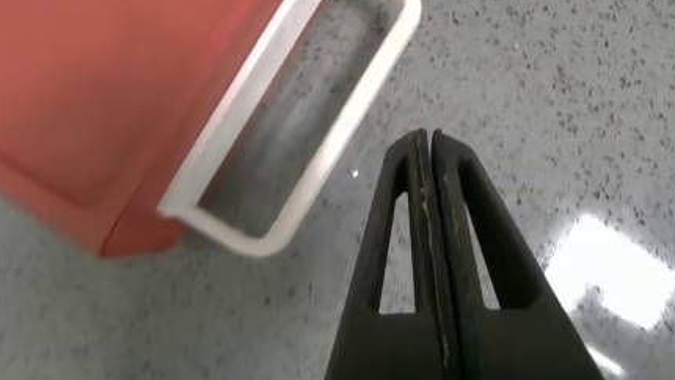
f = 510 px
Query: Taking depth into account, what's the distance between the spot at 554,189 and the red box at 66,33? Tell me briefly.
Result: Roughly 24.0 centimetres.
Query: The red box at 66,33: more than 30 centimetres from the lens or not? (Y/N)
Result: N
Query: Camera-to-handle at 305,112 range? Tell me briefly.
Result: Looks like 27.8 centimetres.
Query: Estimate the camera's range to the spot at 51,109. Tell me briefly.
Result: 21.4 centimetres, roughly.
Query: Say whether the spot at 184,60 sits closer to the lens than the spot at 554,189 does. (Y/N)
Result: Y
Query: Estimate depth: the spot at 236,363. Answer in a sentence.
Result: The spot at 236,363 sits about 27.3 centimetres away.
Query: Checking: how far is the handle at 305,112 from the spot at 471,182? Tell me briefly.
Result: roughly 18.3 centimetres
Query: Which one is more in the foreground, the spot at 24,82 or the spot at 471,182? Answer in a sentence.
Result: The spot at 471,182 is nearer.
